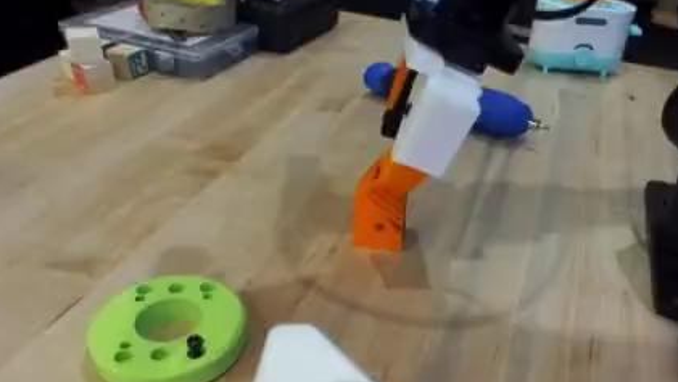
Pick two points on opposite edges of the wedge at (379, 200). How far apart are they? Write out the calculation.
Actual size ≈ 4.0 cm
Opposite edges: (355, 192), (405, 210)
Apparent size = sqrt((405 - 355)^2 + (210 - 192)^2) = 53 px
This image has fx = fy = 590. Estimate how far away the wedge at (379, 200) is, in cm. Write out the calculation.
Distance = focal length * actual size / apparent size = 590 * 4.0 / 53 = 44.5 cm
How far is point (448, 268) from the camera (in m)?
0.452
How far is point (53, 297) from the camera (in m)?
0.386
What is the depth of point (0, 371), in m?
0.335
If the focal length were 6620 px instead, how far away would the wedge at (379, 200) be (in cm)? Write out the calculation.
Distance = focal length * actual size / apparent size = 6620 * 4.0 / 53 = 499.6 cm
